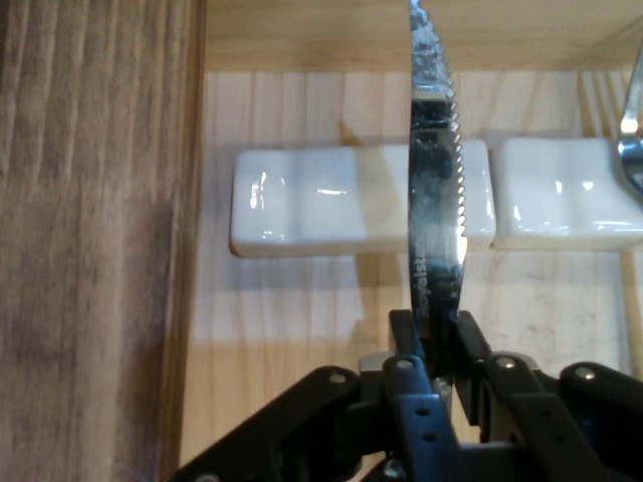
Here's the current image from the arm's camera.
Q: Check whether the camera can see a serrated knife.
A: yep
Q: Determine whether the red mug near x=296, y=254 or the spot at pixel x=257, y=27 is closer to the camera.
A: I can't spot any red mug.
